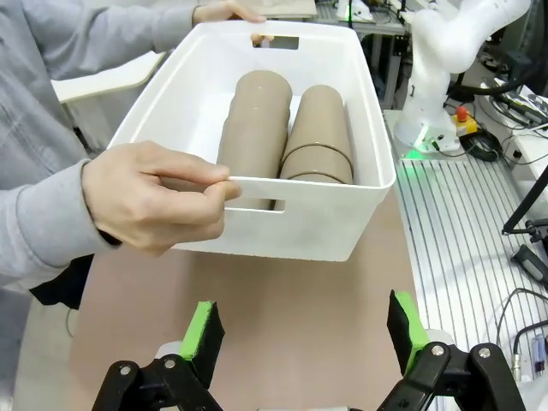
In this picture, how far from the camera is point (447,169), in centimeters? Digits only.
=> 81.8
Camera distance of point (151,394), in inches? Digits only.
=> 3.4
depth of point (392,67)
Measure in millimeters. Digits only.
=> 1872
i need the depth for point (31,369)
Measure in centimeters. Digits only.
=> 113.0
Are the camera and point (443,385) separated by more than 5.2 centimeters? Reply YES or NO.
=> YES.
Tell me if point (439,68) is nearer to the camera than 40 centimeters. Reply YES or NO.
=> NO.
